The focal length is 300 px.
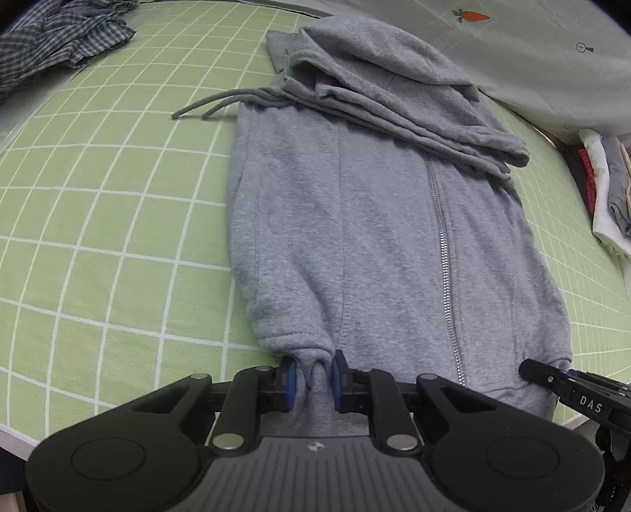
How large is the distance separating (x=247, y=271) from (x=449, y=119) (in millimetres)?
308

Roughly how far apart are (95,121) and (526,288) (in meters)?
0.450

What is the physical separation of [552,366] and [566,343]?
0.034 m

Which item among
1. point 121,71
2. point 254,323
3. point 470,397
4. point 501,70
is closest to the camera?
point 470,397

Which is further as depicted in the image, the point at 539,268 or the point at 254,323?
the point at 539,268

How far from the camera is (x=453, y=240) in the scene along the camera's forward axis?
23.6 centimetres

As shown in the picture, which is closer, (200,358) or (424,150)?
(200,358)

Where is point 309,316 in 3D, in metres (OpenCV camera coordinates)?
(-0.002, 0.013, 0.143)

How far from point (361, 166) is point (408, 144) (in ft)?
0.270

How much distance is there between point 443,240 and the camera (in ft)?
0.764

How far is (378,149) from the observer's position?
250 mm

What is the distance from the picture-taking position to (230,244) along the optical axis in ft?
0.545

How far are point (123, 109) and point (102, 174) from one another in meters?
0.083

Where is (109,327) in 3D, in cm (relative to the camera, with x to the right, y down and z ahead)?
(-12.0, 2.2, 14.4)

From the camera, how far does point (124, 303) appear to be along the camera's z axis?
0.151m

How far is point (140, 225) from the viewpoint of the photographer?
0.169 metres

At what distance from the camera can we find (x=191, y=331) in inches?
6.28

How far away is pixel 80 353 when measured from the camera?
0.434 ft

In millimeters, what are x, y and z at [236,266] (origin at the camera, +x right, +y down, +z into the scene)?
(-42, -12, 156)

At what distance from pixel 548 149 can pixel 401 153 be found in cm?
63.1

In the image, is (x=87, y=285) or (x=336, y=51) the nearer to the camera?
(x=87, y=285)

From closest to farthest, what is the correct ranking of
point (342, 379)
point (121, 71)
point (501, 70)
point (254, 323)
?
point (342, 379) < point (254, 323) < point (121, 71) < point (501, 70)

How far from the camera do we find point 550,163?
481 millimetres
